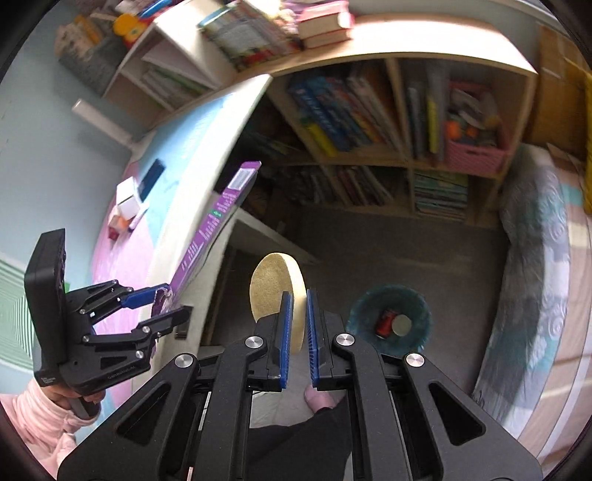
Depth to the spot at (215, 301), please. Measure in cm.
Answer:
109.2cm.
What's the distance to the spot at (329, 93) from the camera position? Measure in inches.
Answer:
19.7in.
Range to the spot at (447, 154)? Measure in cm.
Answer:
46.5cm.
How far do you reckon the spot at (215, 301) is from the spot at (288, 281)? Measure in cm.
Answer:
108.7cm.
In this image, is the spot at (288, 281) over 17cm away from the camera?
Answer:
No.
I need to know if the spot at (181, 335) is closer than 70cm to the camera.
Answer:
Yes.
